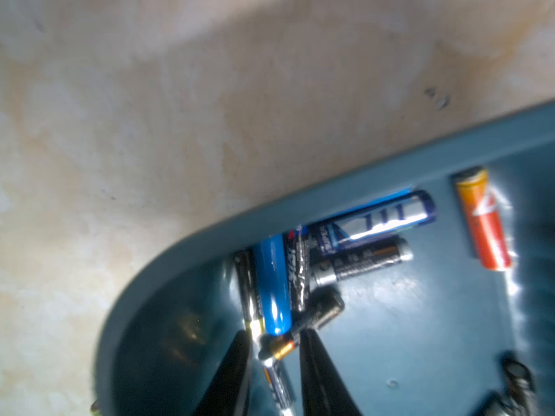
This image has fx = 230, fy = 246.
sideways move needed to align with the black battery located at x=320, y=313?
right by 1.9cm
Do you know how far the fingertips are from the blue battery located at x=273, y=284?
2.1cm
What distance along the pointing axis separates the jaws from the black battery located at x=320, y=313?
1.6cm
